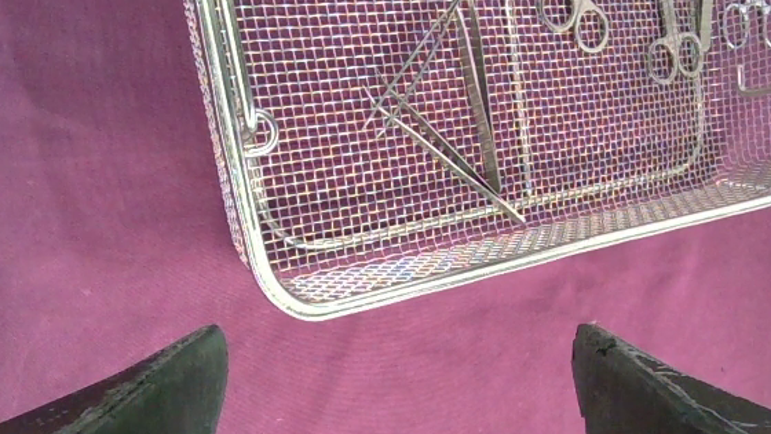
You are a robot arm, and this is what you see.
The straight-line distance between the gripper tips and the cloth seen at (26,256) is 178 mm.
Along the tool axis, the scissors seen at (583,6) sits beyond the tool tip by 256 mm.
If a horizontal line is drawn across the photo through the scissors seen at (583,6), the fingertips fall below it.
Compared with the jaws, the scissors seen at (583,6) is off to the right.
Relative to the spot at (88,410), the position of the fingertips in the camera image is higher.
